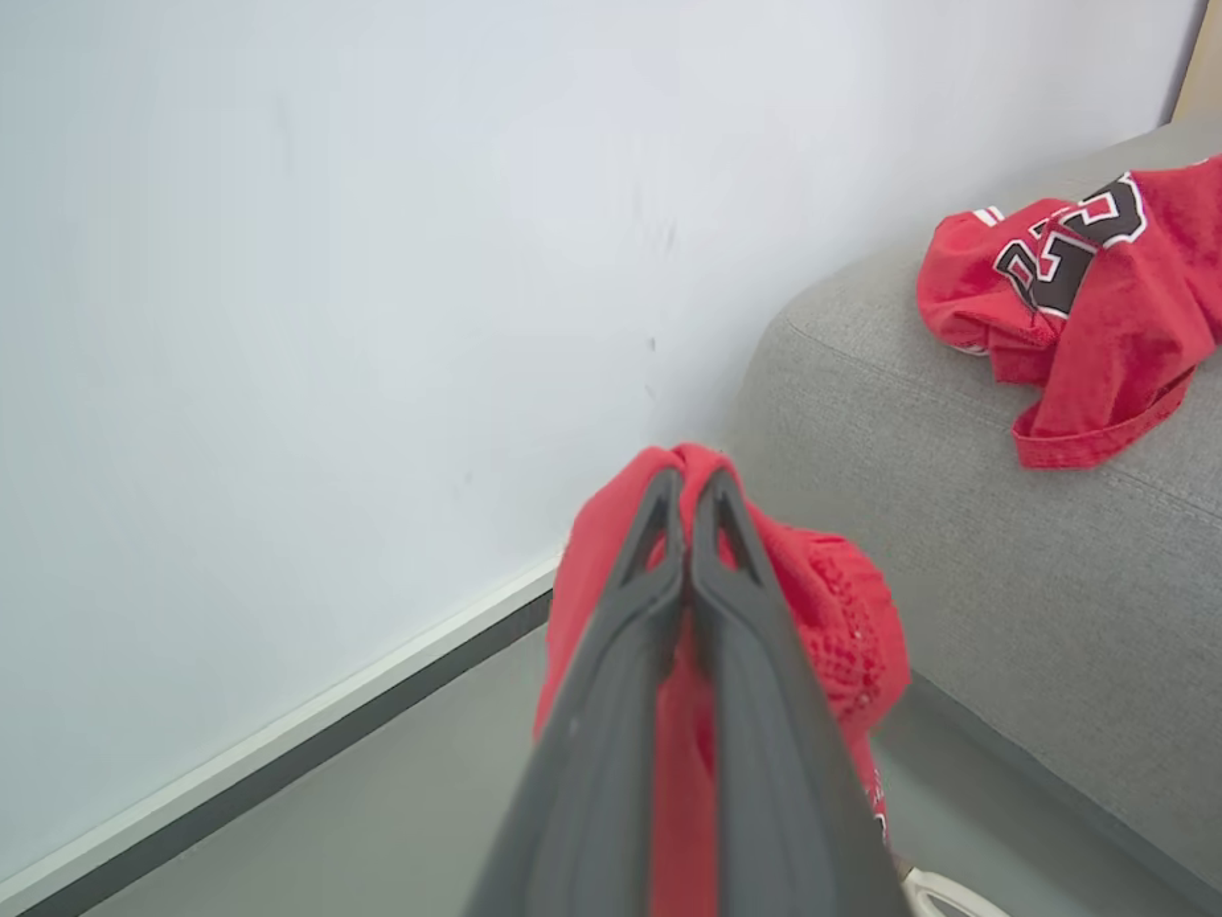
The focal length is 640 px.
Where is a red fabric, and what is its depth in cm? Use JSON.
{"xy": [1200, 277], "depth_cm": 34.4}
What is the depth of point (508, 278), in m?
0.473
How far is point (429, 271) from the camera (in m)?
0.431
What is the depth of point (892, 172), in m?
0.724
